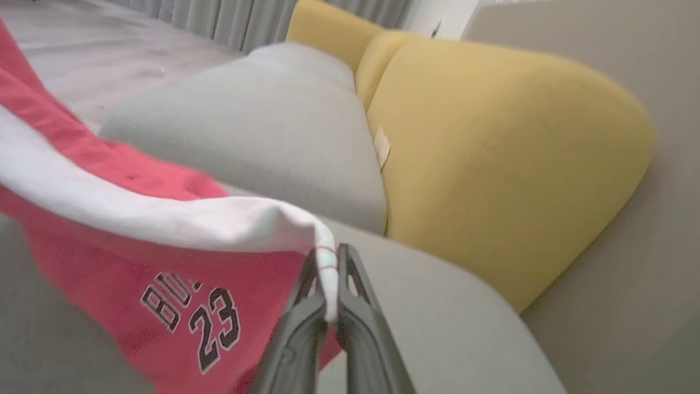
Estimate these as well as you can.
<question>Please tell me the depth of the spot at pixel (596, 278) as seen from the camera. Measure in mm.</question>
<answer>approximately 579 mm</answer>
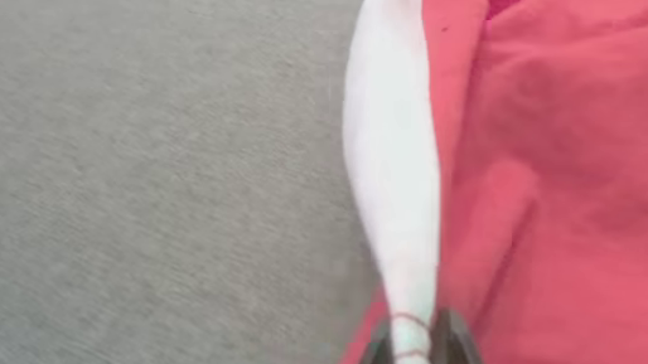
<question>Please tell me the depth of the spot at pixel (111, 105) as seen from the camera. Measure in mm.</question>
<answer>approximately 231 mm</answer>
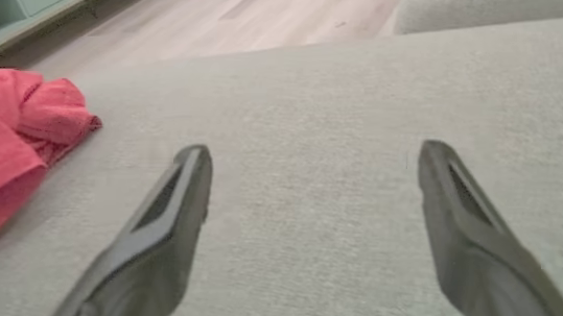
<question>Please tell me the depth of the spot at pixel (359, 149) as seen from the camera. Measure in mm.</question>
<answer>approximately 275 mm</answer>
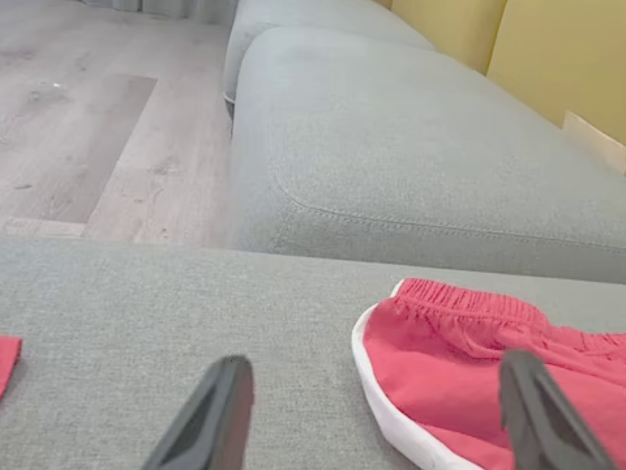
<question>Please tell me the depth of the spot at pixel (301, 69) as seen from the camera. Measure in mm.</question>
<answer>approximately 1123 mm</answer>
